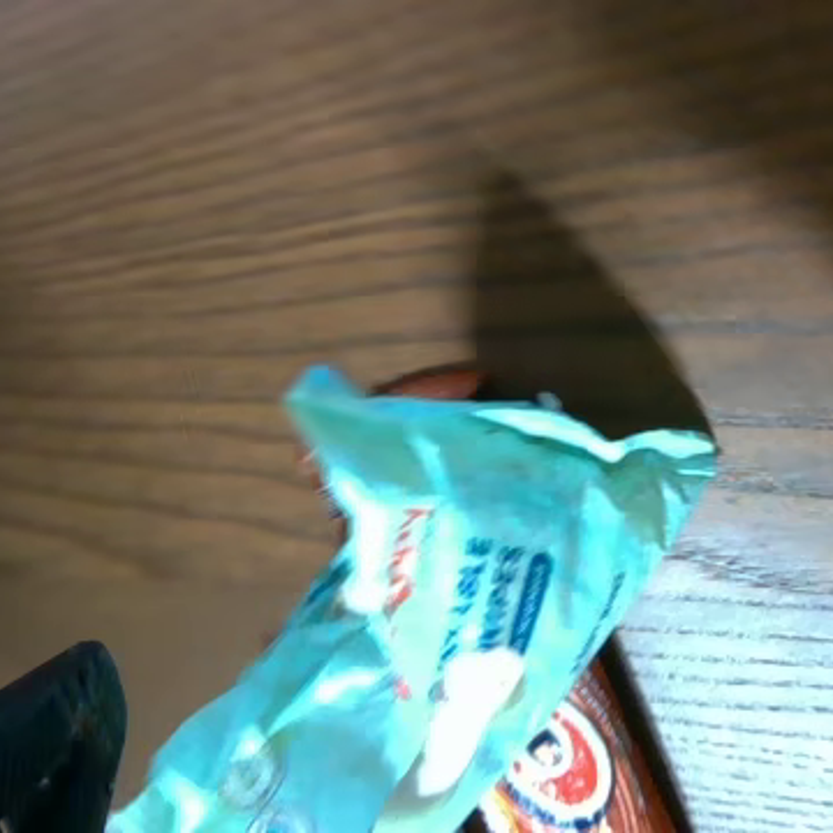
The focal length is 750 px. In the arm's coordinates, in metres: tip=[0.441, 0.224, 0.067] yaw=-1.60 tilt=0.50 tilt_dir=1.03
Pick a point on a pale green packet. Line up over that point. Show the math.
Pale green packet: at (514, 512)
Where the gripper would land: (566, 579)
Gap right in the picture ≈ -0.008 m
Gap up in the picture ≈ 0.012 m
Picture right, in the arm's axes = (cos(yaw), sin(yaw)) = (cos(-1.60), sin(-1.60)) = (-0.029, -1.000)
Picture up, in the arm's axes = (-sin(yaw), cos(yaw)) = (1.000, -0.029)
Move = gap right × picture right + gap up × picture up = -0.008 × (-0.029, -1.000) + 0.012 × (1.000, -0.029) = (0.012, 0.008) m
New position = tip + move = (0.441, 0.224) + (0.012, 0.008) = (0.453, 0.232) m
Length of the move = √(0.012² + 0.008²) = 0.014 m
Lined up before the move (within 0.02 m)? 0.014 < 0.02, so yes
